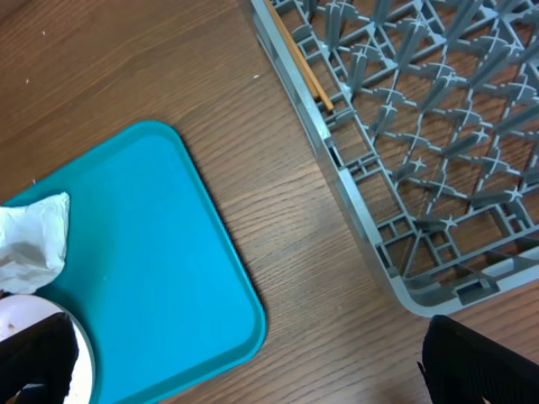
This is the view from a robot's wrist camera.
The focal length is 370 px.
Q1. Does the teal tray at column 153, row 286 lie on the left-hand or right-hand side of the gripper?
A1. Left

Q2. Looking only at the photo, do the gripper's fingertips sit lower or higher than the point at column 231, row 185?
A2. Lower

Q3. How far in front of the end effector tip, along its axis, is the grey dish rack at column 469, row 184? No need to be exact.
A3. 27 cm

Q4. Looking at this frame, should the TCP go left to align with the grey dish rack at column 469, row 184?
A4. No

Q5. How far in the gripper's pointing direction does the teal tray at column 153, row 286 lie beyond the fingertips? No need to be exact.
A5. 28 cm

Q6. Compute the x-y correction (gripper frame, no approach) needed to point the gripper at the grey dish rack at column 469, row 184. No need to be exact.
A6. 22 cm to the right, 7 cm down

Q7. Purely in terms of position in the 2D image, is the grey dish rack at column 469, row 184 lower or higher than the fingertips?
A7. Higher

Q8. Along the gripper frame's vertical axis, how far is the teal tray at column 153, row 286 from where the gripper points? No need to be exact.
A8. 20 cm down

